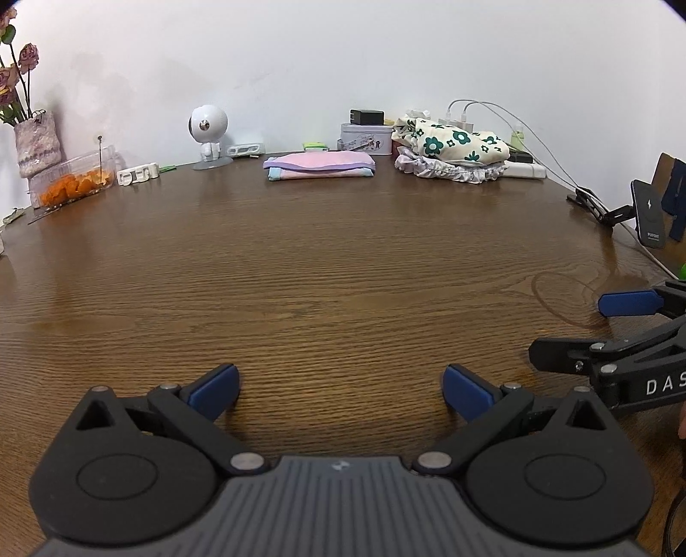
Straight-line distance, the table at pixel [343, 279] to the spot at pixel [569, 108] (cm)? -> 90.7 cm
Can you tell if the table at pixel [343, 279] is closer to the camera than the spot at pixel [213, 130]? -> yes
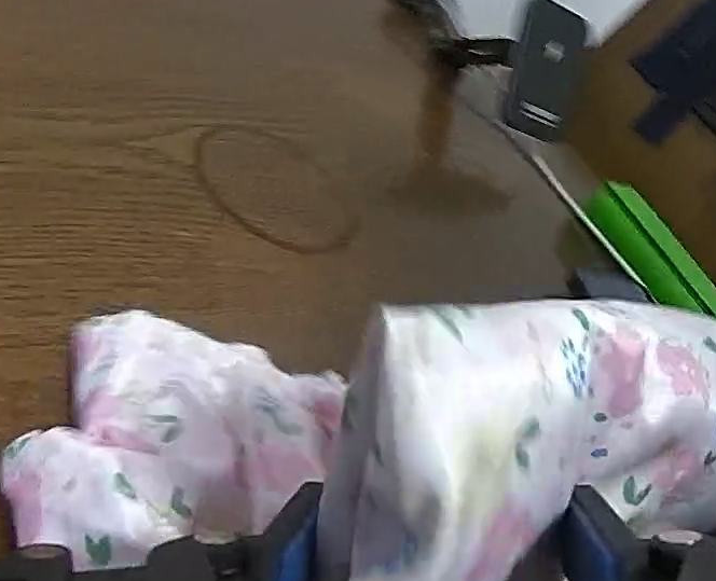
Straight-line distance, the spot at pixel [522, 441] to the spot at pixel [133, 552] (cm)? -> 9.3 cm
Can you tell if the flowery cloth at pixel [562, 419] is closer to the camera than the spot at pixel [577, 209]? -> yes
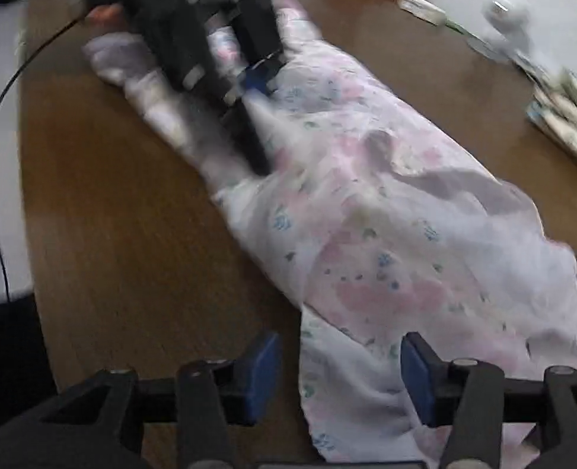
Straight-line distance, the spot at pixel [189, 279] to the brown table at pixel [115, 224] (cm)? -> 5.5 cm
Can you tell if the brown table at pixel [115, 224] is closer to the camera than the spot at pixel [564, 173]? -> yes
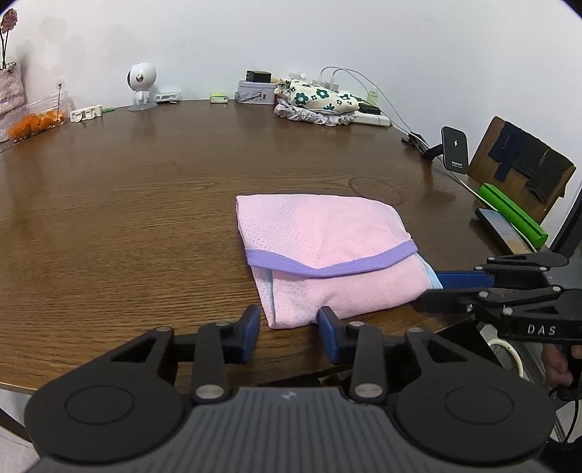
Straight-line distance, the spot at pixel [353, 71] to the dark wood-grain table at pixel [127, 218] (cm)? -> 85.1 cm
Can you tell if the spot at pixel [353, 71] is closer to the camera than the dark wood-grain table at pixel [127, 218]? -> no
